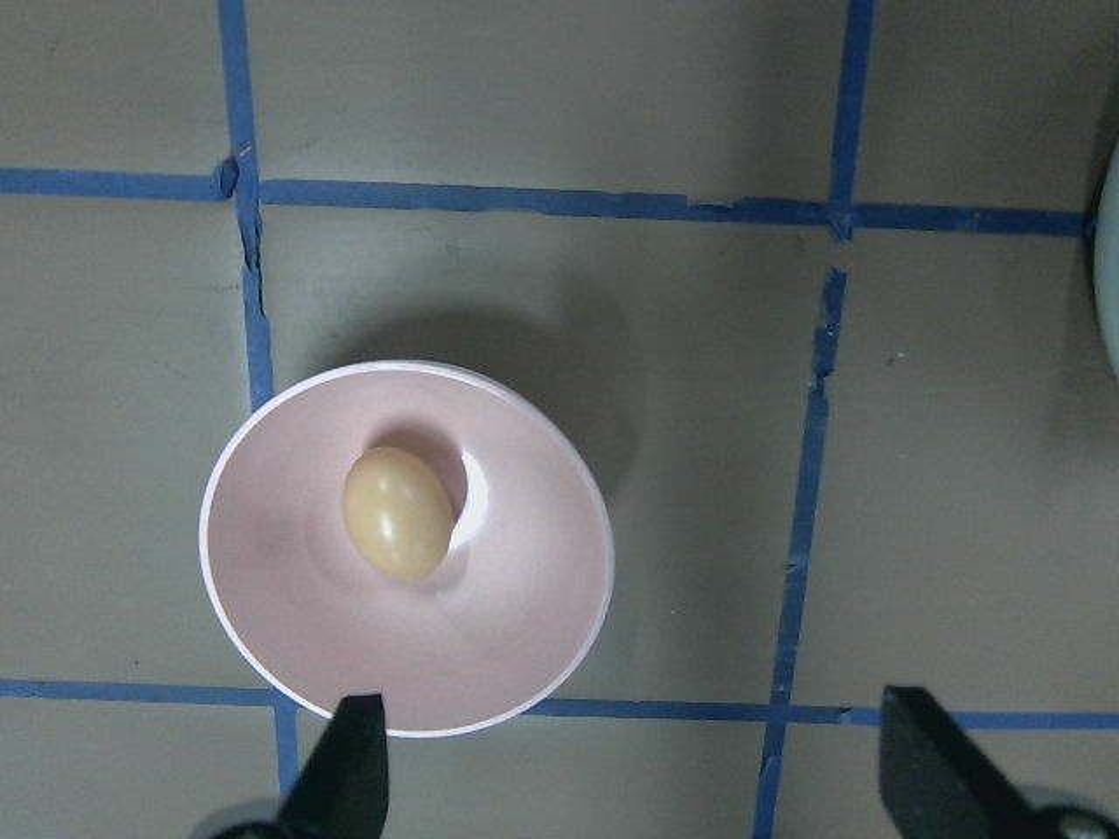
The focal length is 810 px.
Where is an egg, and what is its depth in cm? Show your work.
Position in the image: (397, 514)
Opposite edges: (352, 468), (442, 558)
Size in pixels = √((442 - 352)² + (558 - 468)²) = 127 px
Actual size ≈ 5.1 cm
Distance = focal length · actual size / size in pixels = 810 · 5.1 / 127 = 32.5 cm
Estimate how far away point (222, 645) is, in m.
0.382
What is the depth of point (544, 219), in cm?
32.6
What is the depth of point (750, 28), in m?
0.306
